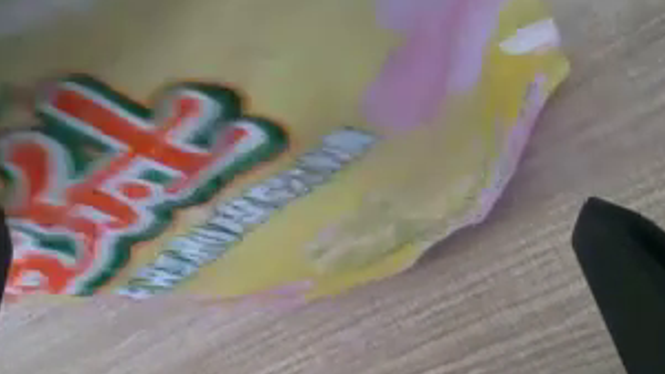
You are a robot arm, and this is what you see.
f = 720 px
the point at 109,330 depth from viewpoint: 29 cm
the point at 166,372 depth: 28 cm
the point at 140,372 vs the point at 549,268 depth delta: 6 cm
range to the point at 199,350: 27 cm
